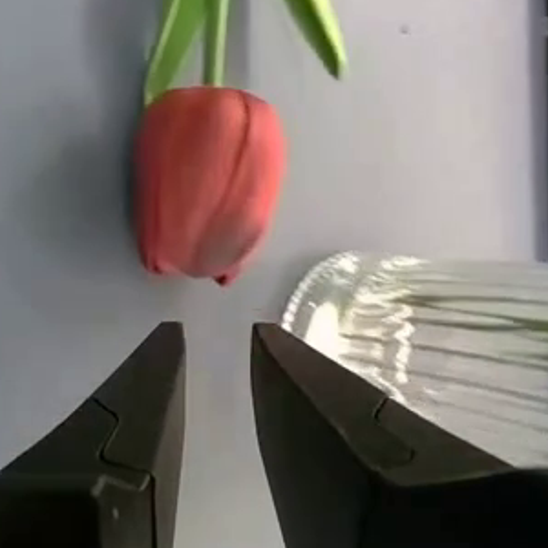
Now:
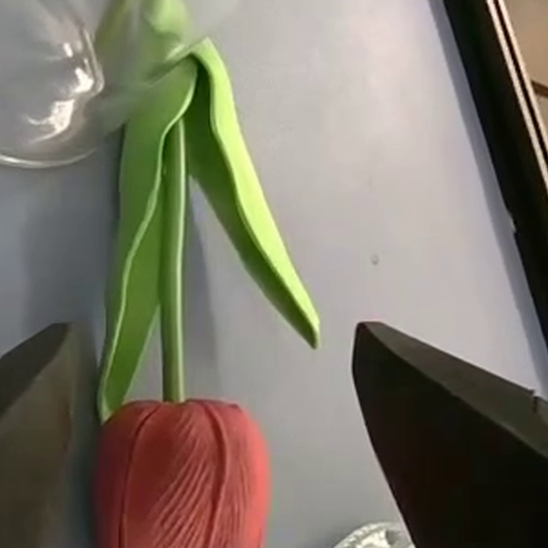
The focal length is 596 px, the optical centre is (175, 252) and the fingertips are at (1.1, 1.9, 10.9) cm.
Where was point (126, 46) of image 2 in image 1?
out of view
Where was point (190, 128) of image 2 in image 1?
out of view
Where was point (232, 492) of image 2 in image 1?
[252, 163]
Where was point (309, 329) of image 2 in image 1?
[335, 62]
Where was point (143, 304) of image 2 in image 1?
[190, 15]
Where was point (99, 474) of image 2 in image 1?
[141, 146]
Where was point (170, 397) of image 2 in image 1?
[209, 81]
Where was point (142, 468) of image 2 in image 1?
[180, 134]
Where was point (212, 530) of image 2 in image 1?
[231, 189]
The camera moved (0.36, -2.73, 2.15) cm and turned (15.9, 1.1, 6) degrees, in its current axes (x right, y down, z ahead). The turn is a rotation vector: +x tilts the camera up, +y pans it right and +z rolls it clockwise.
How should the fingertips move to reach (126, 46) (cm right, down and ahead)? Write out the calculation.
Match in image 1: out of view, so can't triangulate
Depth by eye ≈ 14.4 cm
Right of the camera = (x - centre x) * depth / focal length = (126 - 175) * 14.4 / 596 = -1.2 cm
Down from the camera = (y - centre y) * depth / focal length = (46 - 252) * 14.4 / 596 = -5.0 cm
Offset = (right, down, depth) - fingertips = (-1.2, -5.0, 14.4) - (1.1, 1.9, 10.9) = (-2.3, -6.9, 3.5) cm
Between the fingers? no
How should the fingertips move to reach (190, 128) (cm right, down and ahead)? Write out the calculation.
Match in image 1: out of view, so can't triangulate
Depth by eye ≈ 14.3 cm
Right of the camera = (x - centre x) * depth / focal length = (190 - 175) * 14.3 / 596 = 0.4 cm
Down from the camera = (y - centre y) * depth / focal length = (128 - 252) * 14.3 / 596 = -3.0 cm
Offset = (right, down, depth) - fingertips = (0.4, -3.0, 14.3) - (1.1, 1.9, 10.9) = (-0.7, -4.9, 3.4) cm
Between the fingers? no
